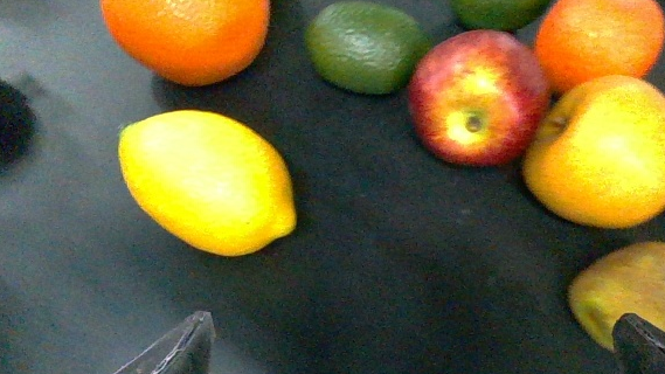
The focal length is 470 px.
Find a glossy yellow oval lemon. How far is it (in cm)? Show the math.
Position in the image: (209, 181)
Edges: (135, 201), (284, 164)
Size in the image = sqrt((284 - 135)**2 + (201 - 164)**2) = 154 px
Real size ~ 7.0 cm
Distance from the camera = focal length * real size / size in the image = 470 * 7.0 / 154 = 21.4 cm
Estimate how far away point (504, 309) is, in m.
0.246
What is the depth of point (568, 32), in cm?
28.8
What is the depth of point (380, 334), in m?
0.232
